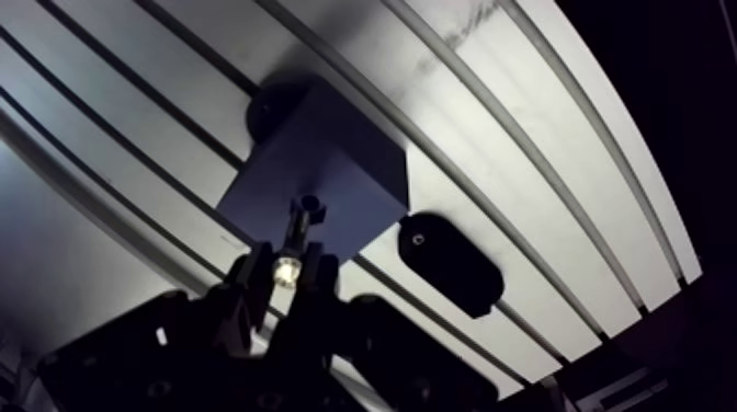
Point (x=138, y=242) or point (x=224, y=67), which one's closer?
point (x=224, y=67)
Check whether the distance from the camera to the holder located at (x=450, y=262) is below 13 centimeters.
No
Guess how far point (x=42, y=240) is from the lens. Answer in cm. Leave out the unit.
32.2
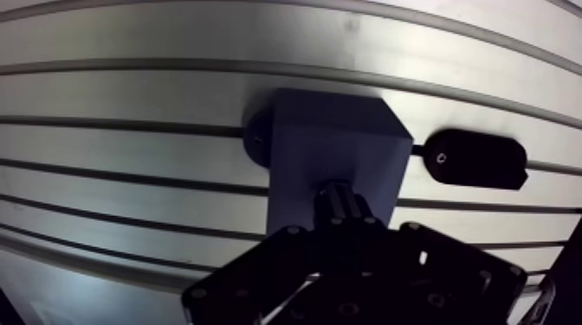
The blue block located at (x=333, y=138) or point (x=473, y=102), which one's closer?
blue block located at (x=333, y=138)
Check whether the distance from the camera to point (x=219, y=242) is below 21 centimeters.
No
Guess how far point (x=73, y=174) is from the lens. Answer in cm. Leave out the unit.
26.9
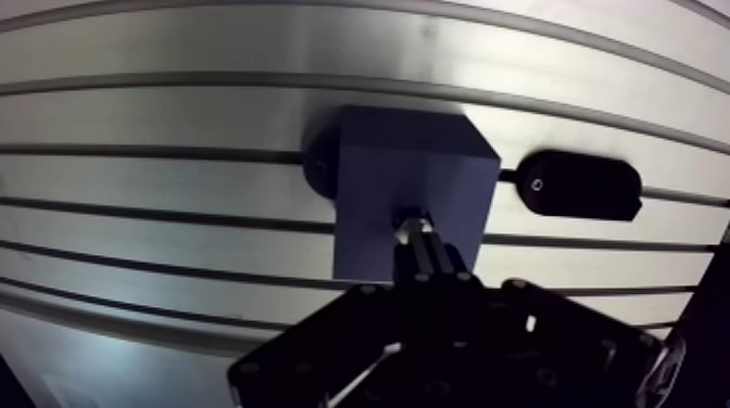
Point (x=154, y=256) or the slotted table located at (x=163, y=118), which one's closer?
slotted table located at (x=163, y=118)
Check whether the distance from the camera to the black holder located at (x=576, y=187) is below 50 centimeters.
Yes
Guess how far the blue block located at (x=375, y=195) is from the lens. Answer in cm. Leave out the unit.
19.2
